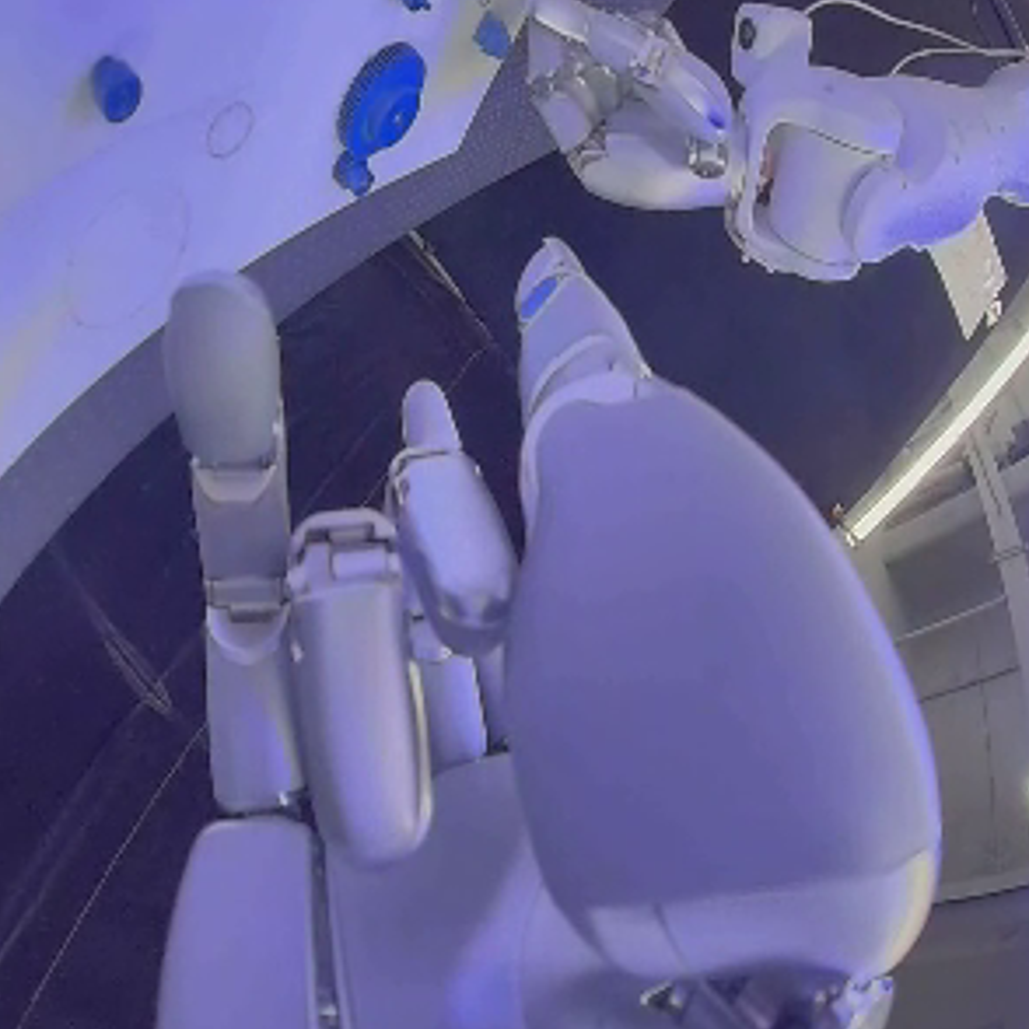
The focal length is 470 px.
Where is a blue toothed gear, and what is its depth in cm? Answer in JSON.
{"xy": [383, 99], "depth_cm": 22.2}
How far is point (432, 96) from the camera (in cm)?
29.6
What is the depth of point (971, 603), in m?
2.07
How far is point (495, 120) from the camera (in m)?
0.43
